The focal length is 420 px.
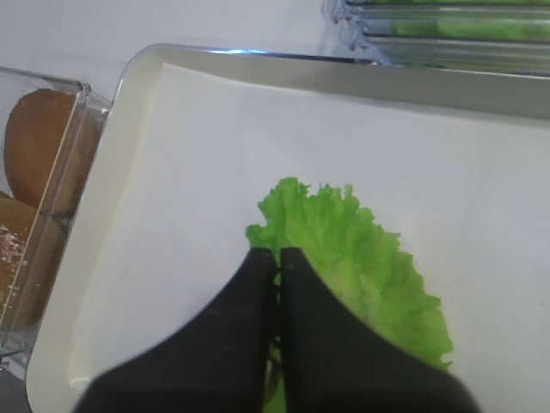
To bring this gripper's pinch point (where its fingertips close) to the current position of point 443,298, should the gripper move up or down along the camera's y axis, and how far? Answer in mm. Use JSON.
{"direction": "down", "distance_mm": 23}

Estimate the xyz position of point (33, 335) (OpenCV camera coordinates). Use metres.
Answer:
(-0.168, 0.098, 0.292)

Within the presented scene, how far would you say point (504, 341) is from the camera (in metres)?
0.178

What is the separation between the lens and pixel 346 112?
0.764 ft

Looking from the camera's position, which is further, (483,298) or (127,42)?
(127,42)

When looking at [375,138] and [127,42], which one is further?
[127,42]

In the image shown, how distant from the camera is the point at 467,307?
0.613ft

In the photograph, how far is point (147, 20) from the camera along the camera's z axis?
33.0 cm

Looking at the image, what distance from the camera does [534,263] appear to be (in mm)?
178

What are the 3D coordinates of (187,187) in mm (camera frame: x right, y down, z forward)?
(-59, -4, 275)

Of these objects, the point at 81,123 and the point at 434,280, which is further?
the point at 81,123

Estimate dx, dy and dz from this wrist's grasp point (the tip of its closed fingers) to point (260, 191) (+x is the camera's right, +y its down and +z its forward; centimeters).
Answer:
(-0.9, -2.6, 12.6)

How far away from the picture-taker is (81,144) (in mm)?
282

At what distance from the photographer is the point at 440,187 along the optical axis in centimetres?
20.2

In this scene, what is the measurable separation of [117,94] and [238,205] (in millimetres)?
119

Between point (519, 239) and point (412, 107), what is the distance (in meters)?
0.081

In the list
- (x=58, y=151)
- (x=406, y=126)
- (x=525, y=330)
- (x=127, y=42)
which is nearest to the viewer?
(x=525, y=330)

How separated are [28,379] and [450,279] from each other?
0.268m

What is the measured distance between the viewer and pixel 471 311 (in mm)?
186

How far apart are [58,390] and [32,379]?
0.018 meters

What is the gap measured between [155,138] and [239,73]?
0.079m

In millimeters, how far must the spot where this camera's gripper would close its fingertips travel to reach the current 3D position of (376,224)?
100

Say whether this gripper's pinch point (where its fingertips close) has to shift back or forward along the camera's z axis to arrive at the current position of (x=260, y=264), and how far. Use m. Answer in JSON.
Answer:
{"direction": "back", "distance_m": 0.017}

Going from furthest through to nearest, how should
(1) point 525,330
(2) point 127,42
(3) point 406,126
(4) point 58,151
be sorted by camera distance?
(2) point 127,42, (4) point 58,151, (3) point 406,126, (1) point 525,330

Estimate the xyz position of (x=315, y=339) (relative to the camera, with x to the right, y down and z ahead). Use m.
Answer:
(0.006, 0.024, 0.070)

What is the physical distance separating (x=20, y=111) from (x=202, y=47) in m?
0.161

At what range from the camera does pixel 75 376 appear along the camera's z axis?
0.288 metres
